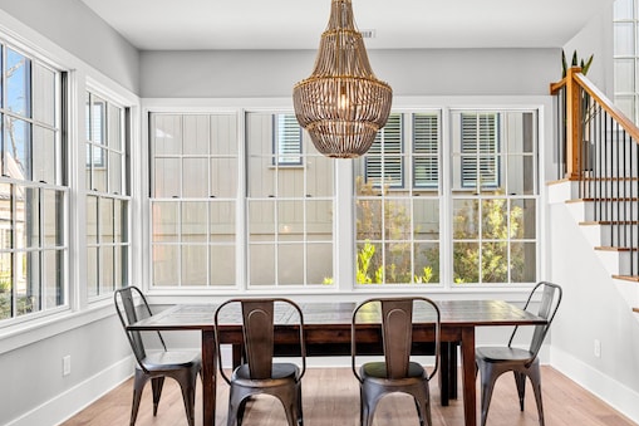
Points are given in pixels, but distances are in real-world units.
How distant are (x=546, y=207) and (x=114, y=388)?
414cm

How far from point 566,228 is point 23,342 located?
4.20 metres

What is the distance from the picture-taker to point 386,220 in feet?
17.5

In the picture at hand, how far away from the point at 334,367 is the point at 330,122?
276 cm

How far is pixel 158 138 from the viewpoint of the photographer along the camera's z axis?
5.45 metres

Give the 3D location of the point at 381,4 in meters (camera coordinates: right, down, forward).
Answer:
(0.47, -1.58, 4.27)

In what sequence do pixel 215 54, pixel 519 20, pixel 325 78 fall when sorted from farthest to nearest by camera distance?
pixel 215 54, pixel 519 20, pixel 325 78

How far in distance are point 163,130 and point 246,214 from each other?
1141 millimetres

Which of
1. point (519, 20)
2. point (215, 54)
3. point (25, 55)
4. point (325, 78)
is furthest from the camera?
point (215, 54)

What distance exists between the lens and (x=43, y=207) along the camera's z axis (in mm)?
3799

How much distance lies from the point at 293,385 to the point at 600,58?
4.80m

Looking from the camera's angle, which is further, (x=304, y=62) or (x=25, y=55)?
(x=304, y=62)

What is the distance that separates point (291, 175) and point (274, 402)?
2192 mm

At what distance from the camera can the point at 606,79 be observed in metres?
5.67

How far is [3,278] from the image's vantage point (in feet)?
11.0

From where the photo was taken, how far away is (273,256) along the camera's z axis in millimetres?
5370

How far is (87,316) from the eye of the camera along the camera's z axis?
4.19m

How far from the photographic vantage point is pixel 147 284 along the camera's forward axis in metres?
5.35

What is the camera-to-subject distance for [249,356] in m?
2.97

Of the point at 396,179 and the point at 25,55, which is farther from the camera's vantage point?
the point at 396,179

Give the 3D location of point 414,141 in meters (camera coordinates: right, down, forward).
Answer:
(0.93, -0.69, 5.35)

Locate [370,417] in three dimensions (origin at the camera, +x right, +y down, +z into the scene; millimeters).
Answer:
(276, 1097, 2917)

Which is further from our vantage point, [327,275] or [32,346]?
[327,275]
